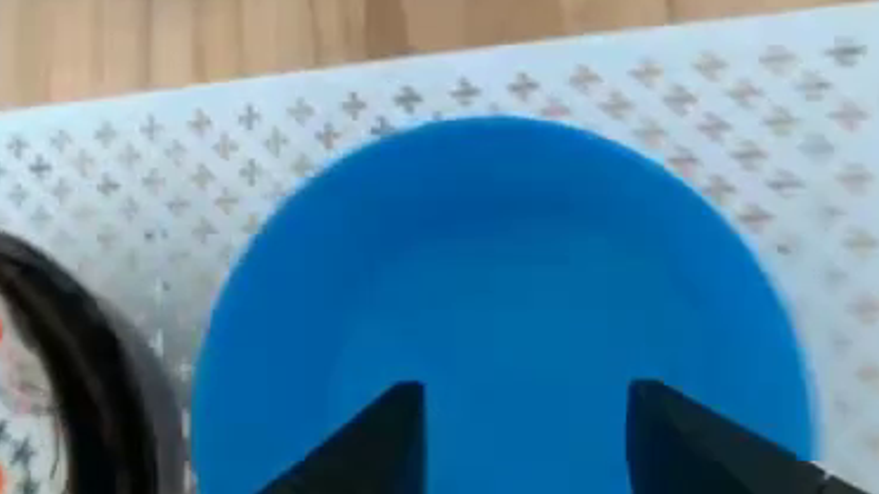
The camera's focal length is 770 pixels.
From the end effector fingertips to the blue bowls at (504, 367) it is 6.7 centimetres.
